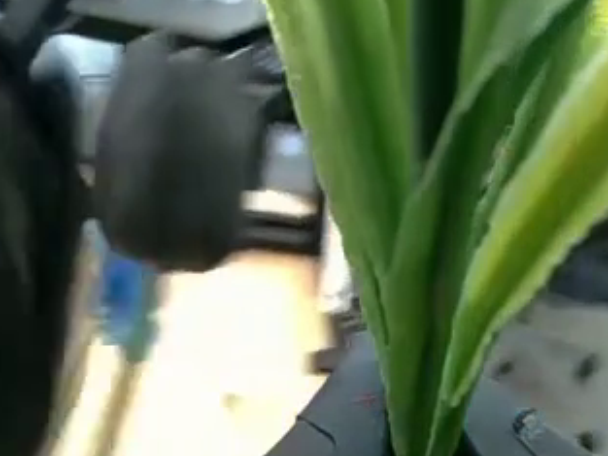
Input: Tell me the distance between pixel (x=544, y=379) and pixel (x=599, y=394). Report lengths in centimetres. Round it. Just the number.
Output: 18
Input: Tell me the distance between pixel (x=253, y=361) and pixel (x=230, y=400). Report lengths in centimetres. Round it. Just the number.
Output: 6
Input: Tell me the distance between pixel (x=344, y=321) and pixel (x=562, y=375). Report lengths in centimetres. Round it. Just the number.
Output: 166
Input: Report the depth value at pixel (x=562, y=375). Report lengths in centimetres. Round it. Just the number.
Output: 204
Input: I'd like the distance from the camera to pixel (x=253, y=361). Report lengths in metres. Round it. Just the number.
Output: 0.57
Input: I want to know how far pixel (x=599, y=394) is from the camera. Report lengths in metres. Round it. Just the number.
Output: 1.97
